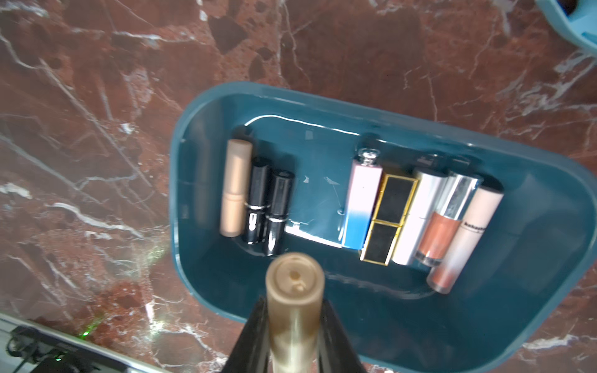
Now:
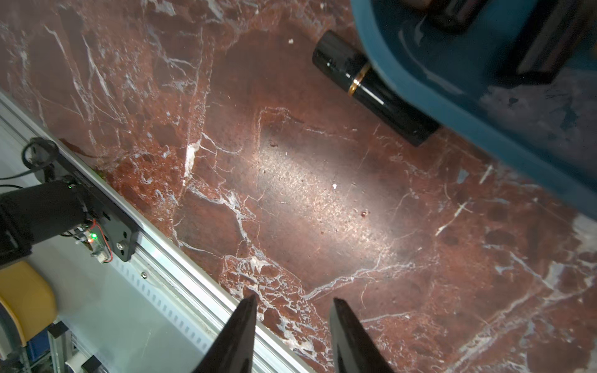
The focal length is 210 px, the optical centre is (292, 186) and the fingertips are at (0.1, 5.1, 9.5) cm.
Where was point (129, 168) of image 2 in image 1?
[106, 328]
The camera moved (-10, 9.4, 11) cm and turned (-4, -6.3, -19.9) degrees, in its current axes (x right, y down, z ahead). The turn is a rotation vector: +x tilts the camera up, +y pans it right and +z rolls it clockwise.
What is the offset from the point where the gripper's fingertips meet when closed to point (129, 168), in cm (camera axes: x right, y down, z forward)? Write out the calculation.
Match in image 1: (106, 328)
Lens distortion: small, but non-square pixels can throw off triangulation
Depth by eye ≈ 24.4 cm
Right of the camera = (x - centre x) · depth / focal length = (129 - 292) · 24.4 / 210 = -18.9 cm
Down from the camera = (y - centre y) · depth / focal length = (168 - 186) · 24.4 / 210 = -2.1 cm
Offset = (right, down, depth) - fingertips = (-18.9, -2.1, 24.4) - (0.1, 5.1, 9.5) = (-19.0, -7.2, 14.9) cm
Is that point where the fingertips would close? no
